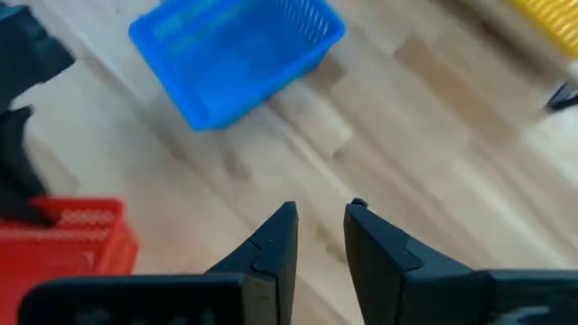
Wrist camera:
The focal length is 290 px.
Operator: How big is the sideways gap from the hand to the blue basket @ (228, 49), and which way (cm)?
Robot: 7.9 centimeters to the left, more or less.
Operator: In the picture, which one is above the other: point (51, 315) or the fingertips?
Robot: The fingertips appear above point (51, 315) in the picture.
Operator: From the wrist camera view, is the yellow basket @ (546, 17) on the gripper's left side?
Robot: no
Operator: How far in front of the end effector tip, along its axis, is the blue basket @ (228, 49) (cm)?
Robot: 22.6 centimeters from the fingertips.
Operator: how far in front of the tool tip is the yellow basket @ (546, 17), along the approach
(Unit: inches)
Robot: Approx. 7.2 inches.
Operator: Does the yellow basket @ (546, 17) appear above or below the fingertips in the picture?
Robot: The yellow basket @ (546, 17) appears above the fingertips in the picture.
